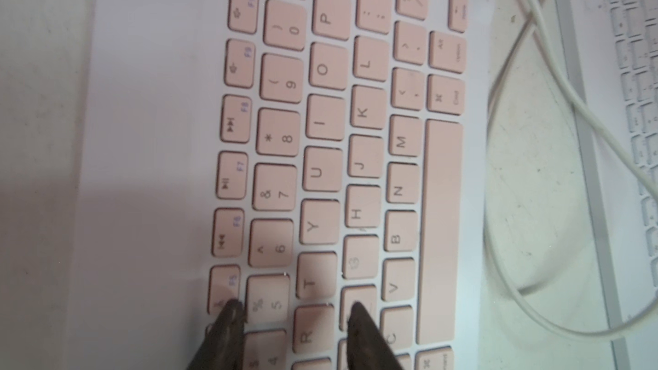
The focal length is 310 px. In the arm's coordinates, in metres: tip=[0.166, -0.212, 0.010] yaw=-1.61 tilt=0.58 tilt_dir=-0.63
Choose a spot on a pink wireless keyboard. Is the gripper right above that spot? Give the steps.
Pink wireless keyboard: pixel (330, 73)
Spot straight below the gripper: (292, 319)
Offset right in the image: about 0.014 m
Offset up in the image: about 0.073 m
Image right, in the arm's axes = (cos(yaw), sin(yaw)) = (cos(-1.61), sin(-1.61)) = (-0.039, -0.999)
Image up, in the arm's axes = (-sin(yaw), cos(yaw)) = (0.999, -0.039)
Move = offset right * image right + offset up * image up = 0.014 * (-0.039, -0.999) + 0.073 * (0.999, -0.039) = (0.072, -0.017) m
Target = tip + move = (0.166, -0.212) + (0.072, -0.017) = (0.238, -0.229) m
Length of the move = sqrt(0.072^2 + (-0.017)^2) = 0.074 m
Lined up (within 0.02 m)? 0.074 >= 0.02, so no
